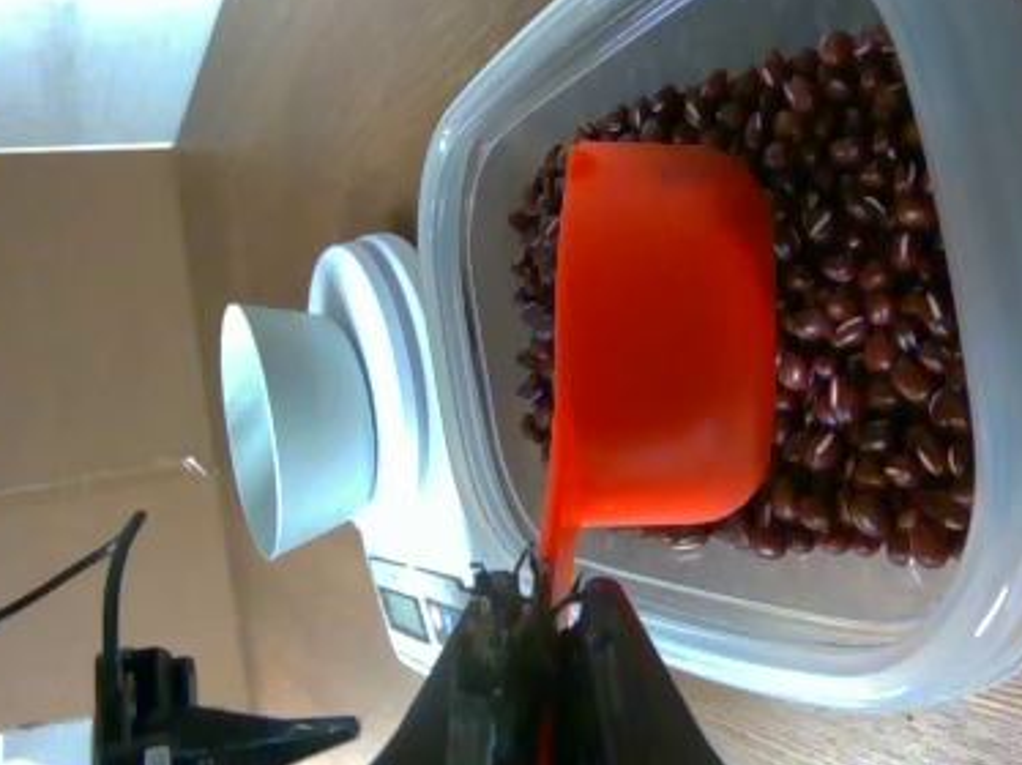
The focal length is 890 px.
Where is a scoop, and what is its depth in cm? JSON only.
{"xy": [662, 424], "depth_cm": 11.8}
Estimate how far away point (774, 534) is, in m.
0.161
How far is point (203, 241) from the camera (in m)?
1.044
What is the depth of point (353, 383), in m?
0.395
